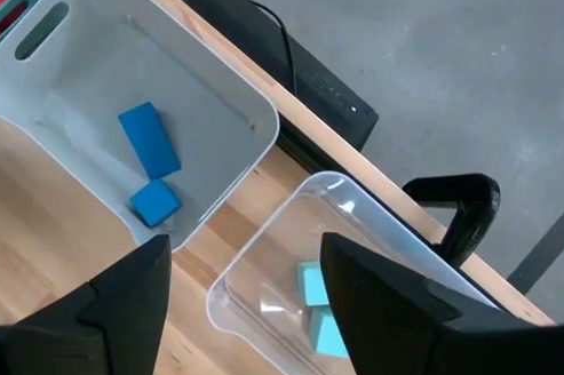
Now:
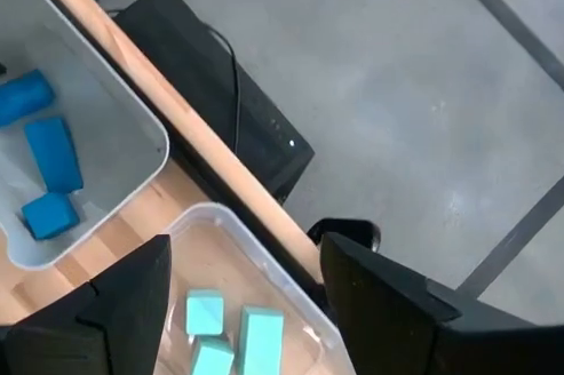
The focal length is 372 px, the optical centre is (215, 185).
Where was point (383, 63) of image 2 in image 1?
[431, 13]
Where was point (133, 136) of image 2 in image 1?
[224, 116]
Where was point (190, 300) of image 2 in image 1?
[307, 271]
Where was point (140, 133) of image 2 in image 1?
[230, 112]
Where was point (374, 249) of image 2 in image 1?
[496, 202]
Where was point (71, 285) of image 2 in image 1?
[181, 269]
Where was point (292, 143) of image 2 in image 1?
[354, 109]
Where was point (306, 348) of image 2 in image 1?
hidden
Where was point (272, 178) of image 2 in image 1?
hidden
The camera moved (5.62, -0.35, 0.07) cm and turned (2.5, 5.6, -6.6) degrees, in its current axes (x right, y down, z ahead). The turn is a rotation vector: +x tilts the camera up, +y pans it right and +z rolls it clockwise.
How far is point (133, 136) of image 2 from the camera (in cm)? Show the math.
Same point in image 1: (224, 116)
Lens distortion: small
Without the rotation = (224, 116) rotated by (-2.5, -5.6, 6.6) degrees = (195, 132)
Parallax in x = 195 - 133 = 62 px
Pixels from centre = 195 - 215 = -20 px
Depth = (focal length * move right - pixels from centre * move ahead) / parallax = (372 * 5.62 - (-20) * 0.07) / 62 = (2090.64 - (-1.4)) / 62 = 2092.04 / 62 = 33.7 cm
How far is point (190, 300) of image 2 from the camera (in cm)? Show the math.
Same point in image 1: (307, 271)
Lens distortion: small
Without the rotation = (307, 271) rotated by (-2.5, -5.6, 6.6) degrees = (259, 294)
Parallax in x = 259 - 190 = 69 px
Pixels from centre = 259 - 215 = 44 px
Depth = (focal length * move right - pixels from centre * move ahead) / parallax = (372 * 5.62 - 44 * 0.07) / 69 = (2090.64 - 3.08) / 69 = 2087.56 / 69 = 30.3 cm
